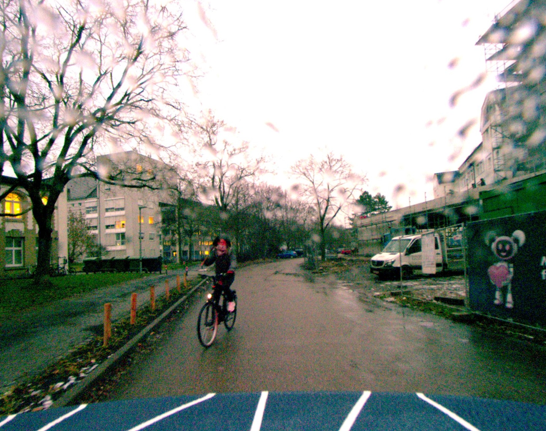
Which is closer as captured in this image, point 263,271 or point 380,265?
point 380,265

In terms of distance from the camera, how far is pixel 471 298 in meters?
6.02

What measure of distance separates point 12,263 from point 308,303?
81.8ft

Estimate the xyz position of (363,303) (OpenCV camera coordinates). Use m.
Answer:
(2.85, 2.80, 9.46)

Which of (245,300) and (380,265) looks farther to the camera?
(380,265)

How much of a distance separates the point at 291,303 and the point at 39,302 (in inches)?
327

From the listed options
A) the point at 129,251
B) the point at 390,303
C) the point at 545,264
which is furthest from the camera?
the point at 129,251

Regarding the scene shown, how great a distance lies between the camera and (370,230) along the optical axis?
4363 cm

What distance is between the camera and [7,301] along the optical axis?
391 inches

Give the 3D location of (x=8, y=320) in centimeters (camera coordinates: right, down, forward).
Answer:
(-658, 262, 718)

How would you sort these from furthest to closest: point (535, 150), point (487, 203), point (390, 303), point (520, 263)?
point (535, 150)
point (390, 303)
point (487, 203)
point (520, 263)

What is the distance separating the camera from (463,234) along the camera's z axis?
6367mm

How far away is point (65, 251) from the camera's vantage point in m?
25.8

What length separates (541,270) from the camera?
463 cm

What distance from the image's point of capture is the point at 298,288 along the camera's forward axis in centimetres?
1368

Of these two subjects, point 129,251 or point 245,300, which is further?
point 129,251

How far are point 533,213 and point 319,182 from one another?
21838mm

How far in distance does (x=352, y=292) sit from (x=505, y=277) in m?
7.05

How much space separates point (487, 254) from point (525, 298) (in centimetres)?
104

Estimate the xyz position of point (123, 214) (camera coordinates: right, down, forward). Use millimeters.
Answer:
(-26489, -2, 53062)

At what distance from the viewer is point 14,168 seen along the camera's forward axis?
9771 millimetres

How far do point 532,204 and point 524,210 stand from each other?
0.70 ft

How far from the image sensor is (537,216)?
599 cm
